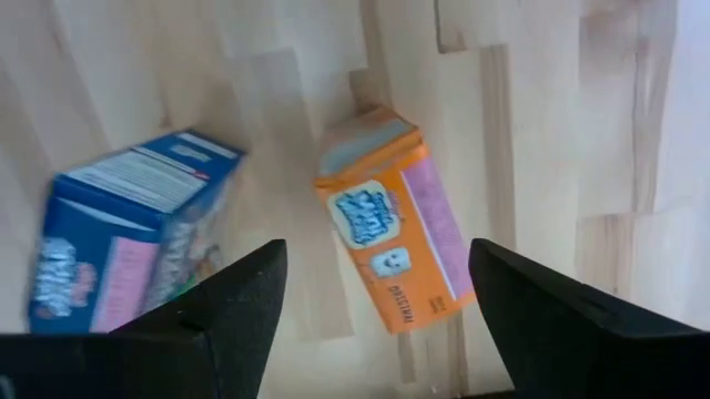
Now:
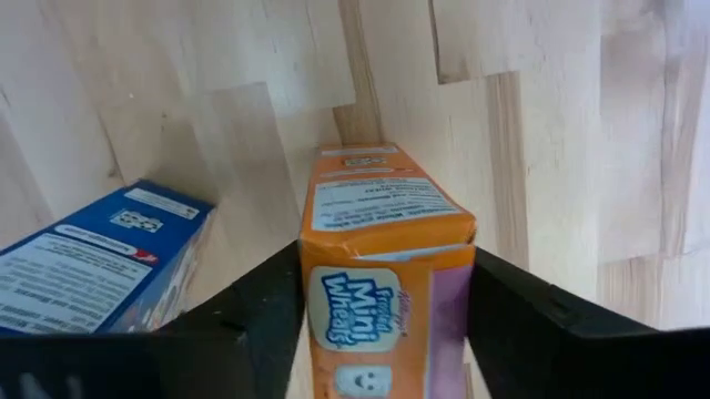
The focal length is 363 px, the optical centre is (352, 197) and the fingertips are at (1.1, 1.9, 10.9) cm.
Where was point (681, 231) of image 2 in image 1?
[651, 192]
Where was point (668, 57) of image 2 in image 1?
[640, 34]
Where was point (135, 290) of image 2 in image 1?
[197, 193]
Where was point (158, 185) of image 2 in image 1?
[202, 133]
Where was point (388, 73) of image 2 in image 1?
[397, 43]
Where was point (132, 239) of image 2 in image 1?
[190, 163]
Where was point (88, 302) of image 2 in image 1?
[167, 192]
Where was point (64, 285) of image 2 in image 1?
[150, 180]
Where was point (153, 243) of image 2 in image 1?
[206, 168]
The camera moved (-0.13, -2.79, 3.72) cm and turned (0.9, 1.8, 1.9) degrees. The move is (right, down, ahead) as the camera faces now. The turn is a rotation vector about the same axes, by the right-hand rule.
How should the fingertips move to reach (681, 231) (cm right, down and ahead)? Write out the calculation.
Match in image 1: (651, 192)
Lens distortion: small
Corrected for the turn = (651, 192) rotated by (-0.9, -1.8, -1.9) degrees = (632, 188)
Parallax in x = 632 - 681 = -49 px
Pixels from centre = 632 - 352 = 280 px
Depth = (focal length * move right - pixels from centre * move ahead) / parallax = (363 * (-0.13) - 280 * 3.72) / (-49) = (-47.19 - 1041.6) / (-49) = -1088.79 / (-49) = 22.2 cm
Right of the camera ~ 20.5 cm
Down from the camera ~ 2.1 cm
Offset = (right, down, depth) - fingertips = (20.5, 2.1, 22.2) - (1.1, 1.9, 10.9) = (19.4, 0.2, 11.3) cm
Would closing now pinch that exact spot? no
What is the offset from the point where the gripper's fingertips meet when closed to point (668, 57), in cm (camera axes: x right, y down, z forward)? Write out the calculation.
Match in image 1: (640, 34)
Lens distortion: small
Corrected for the turn = (640, 34) rotated by (-0.9, -1.8, -1.9) degrees = (615, 36)
Parallax in x = 615 - 668 = -53 px
Pixels from centre = 615 - 352 = 263 px
Depth = (focal length * move right - pixels from centre * move ahead) / parallax = (363 * (-0.13) - 263 * 3.72) / (-53) = (-47.19 - 978.36) / (-53) = -1025.55 / (-53) = 19.3 cm
Right of the camera ~ 17.0 cm
Down from the camera ~ -7.6 cm
Offset = (right, down, depth) - fingertips = (17.0, -7.6, 19.3) - (1.1, 1.9, 10.9) = (15.9, -9.5, 8.4) cm
Would closing now pinch that exact spot? no
